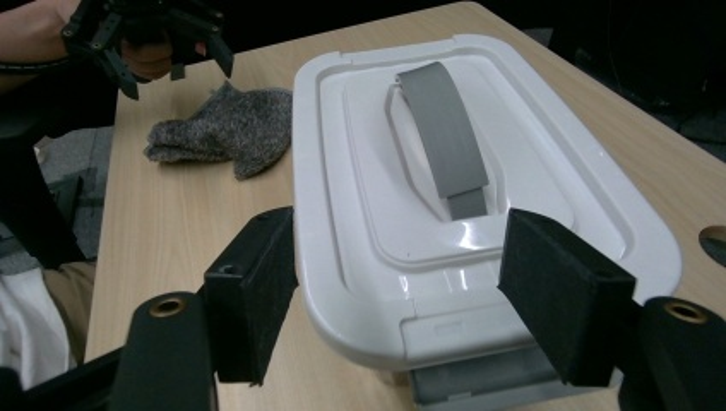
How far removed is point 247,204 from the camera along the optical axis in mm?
376

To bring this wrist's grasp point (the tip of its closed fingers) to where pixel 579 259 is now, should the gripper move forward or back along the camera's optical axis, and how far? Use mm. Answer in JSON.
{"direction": "back", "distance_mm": 40}

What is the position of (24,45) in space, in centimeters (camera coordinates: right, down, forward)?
(-36.8, -17.4, 40.3)

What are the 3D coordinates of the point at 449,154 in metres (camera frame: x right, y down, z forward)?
(0.041, -0.024, 0.177)

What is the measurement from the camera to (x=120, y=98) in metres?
0.527

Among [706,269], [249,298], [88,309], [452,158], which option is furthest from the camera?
[88,309]

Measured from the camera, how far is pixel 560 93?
463 mm

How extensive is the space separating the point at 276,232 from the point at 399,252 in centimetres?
9.2

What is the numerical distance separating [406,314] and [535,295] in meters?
0.071

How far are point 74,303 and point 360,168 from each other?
392 mm

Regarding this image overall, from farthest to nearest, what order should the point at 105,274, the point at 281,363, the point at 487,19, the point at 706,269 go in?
the point at 487,19, the point at 105,274, the point at 706,269, the point at 281,363

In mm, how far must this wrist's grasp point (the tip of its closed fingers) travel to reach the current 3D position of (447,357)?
65

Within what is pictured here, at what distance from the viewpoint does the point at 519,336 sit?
0.144 m

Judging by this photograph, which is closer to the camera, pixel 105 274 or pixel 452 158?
pixel 452 158

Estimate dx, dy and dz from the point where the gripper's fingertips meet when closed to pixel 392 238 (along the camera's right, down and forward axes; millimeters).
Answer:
(5, 9, 62)

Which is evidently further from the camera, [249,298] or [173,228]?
[173,228]

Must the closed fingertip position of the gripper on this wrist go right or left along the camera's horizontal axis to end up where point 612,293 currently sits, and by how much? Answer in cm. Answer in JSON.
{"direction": "right", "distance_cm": 3.6}

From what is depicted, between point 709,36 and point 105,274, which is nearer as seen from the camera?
point 105,274

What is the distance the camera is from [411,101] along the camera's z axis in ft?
0.623

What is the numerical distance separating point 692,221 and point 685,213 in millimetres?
10

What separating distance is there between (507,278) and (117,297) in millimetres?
336

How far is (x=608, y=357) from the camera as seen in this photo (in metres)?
0.071

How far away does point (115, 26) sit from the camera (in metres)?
0.336

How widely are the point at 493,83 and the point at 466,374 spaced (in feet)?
0.635

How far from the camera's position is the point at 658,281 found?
0.151 metres

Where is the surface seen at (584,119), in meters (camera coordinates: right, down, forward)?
(0.256, -0.100, 0.427)

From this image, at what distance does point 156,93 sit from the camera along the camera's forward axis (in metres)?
0.529
